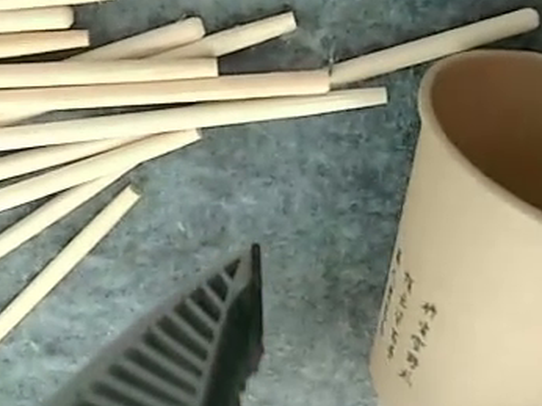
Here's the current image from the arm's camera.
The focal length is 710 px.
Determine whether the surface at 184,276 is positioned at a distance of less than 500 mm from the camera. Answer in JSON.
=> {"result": true}
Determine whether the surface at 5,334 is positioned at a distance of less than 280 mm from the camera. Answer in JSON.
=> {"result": true}
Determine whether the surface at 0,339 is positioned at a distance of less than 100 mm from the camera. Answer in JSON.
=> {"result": false}
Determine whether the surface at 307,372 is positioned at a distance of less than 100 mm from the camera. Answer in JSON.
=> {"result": false}
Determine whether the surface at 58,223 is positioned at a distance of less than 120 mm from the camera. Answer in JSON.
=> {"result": false}
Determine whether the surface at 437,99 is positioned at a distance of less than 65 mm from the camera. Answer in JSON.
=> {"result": false}
